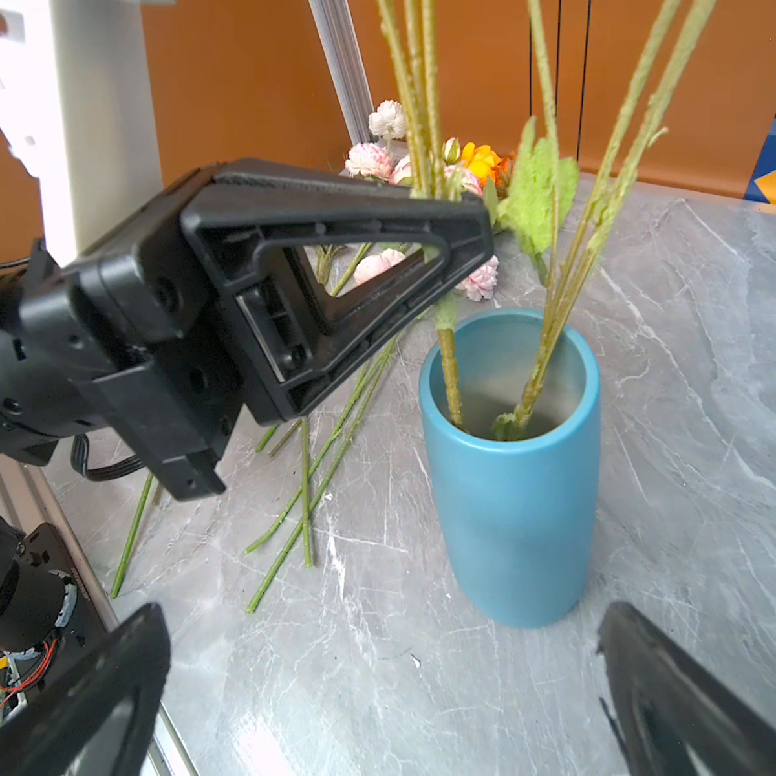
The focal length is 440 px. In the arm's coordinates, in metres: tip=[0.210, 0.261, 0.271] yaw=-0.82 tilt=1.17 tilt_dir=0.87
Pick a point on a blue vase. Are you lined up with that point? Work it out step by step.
Blue vase: at (513, 491)
Where the gripper would land if it went straight down: (488, 713)
Offset right in the picture ~ 0.036 m
Offset up in the picture ~ 0.055 m
Picture right, in the arm's axes = (cos(yaw), sin(yaw)) = (cos(-0.82), sin(-0.82)) = (0.682, -0.731)
Picture up, in the arm's axes = (-sin(yaw), cos(yaw)) = (0.731, 0.682)
Move = offset right * picture right + offset up * picture up = 0.036 * (0.682, -0.731) + 0.055 * (0.731, 0.682) = (0.065, 0.011) m
New position = tip + move = (0.210, 0.261) + (0.065, 0.011) = (0.275, 0.272) m
Distance to move = sqrt(0.065**2 + 0.011**2) = 0.066 m
Lined up (within 0.02 m)? 0.066 >= 0.02, so no
